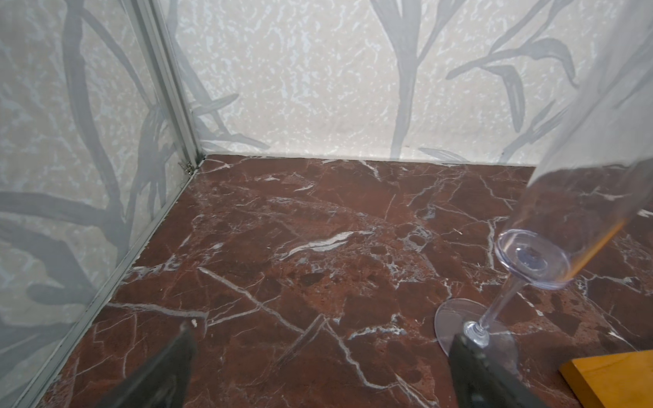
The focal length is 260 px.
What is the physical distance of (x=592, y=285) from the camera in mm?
293

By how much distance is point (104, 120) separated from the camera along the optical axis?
0.32m

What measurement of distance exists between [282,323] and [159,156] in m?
0.34

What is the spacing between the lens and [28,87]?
242 mm

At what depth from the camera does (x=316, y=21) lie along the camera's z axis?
37.9cm

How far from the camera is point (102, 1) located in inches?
12.21

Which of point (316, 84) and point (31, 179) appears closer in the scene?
point (31, 179)

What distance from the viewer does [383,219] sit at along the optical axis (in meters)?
0.36

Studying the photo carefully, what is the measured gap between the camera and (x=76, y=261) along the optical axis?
29.5 cm

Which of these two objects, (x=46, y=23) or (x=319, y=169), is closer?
(x=46, y=23)

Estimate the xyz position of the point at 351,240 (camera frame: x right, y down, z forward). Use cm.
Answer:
(3.1, 4.3, 33.0)

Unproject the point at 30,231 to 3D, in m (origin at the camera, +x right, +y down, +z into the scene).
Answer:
(-0.291, 0.025, 0.249)

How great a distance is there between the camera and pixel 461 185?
16.53 inches

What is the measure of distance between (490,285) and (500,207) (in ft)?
0.47

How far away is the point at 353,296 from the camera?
0.28 m

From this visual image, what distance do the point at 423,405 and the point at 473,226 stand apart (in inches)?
8.87

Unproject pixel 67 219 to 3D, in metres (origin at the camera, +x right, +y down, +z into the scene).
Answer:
(-0.289, 0.016, 0.283)

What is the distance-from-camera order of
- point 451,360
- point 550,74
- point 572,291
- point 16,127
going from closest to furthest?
point 451,360 < point 16,127 < point 572,291 < point 550,74

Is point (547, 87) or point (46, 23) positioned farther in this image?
point (547, 87)

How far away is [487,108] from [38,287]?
64.2 centimetres

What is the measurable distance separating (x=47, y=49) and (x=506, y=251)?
447mm

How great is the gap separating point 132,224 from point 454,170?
51.6 cm

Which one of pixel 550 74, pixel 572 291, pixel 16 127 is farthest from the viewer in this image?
pixel 550 74
